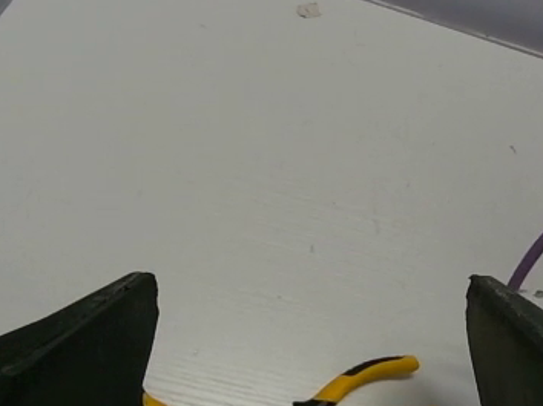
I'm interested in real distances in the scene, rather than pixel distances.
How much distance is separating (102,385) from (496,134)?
22.26 inches

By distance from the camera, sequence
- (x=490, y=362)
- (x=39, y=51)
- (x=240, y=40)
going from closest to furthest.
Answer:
(x=490, y=362) → (x=39, y=51) → (x=240, y=40)

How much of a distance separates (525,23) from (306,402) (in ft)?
1.80

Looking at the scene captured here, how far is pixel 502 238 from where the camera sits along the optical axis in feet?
1.73

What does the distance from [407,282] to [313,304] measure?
83 millimetres

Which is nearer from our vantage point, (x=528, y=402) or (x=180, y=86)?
(x=528, y=402)

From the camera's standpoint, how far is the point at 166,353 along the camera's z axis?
0.42 metres

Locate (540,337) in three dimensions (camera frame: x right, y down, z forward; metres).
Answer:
(0.044, 0.022, 0.094)

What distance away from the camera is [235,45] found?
0.61m

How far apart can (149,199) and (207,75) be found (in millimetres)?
153

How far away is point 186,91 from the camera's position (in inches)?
22.18

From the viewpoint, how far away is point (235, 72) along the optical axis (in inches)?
23.18

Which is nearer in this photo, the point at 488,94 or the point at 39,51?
the point at 39,51

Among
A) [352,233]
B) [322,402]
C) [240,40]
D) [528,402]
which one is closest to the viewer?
[528,402]

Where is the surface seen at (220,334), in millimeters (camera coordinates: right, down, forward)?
(-36, 94, 430)

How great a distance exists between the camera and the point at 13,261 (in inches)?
17.27

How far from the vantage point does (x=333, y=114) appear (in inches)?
22.82

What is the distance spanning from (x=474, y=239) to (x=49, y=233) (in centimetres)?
34.8

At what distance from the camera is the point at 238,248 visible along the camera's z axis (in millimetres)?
475

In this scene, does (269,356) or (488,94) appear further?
(488,94)

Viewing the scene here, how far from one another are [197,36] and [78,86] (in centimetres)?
13.1

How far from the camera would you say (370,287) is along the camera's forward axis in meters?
0.47

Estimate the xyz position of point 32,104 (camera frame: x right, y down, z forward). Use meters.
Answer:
(-0.197, -0.081, 0.524)
